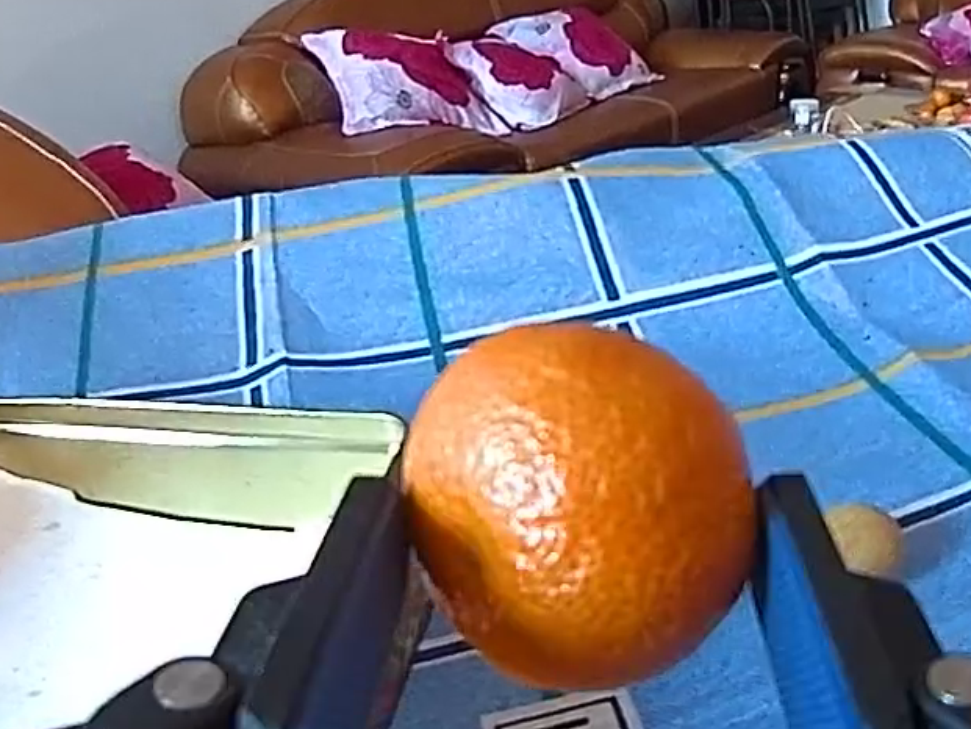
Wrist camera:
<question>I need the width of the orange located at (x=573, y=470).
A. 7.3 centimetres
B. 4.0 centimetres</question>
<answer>B</answer>
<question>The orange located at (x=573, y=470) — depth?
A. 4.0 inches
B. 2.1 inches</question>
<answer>A</answer>
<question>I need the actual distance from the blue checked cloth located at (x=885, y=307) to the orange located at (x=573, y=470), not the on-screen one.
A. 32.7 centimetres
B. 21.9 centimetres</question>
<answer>A</answer>
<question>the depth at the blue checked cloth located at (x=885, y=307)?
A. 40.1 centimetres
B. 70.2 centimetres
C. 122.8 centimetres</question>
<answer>A</answer>
